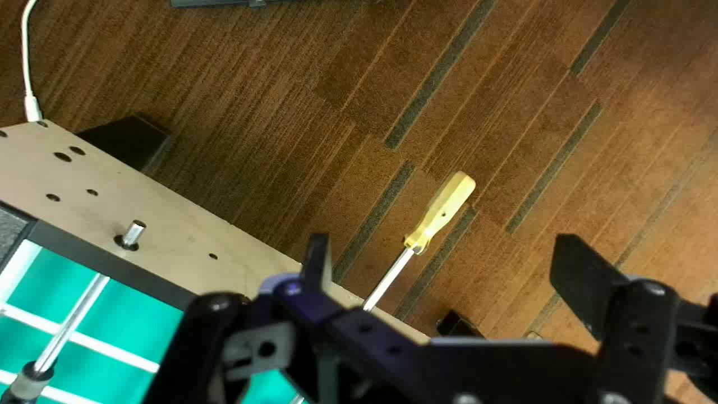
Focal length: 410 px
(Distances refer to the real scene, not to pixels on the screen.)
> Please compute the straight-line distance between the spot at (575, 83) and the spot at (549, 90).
About 0.11 m
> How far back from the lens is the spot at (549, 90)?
About 1.47 m
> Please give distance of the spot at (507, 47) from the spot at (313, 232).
About 0.90 m
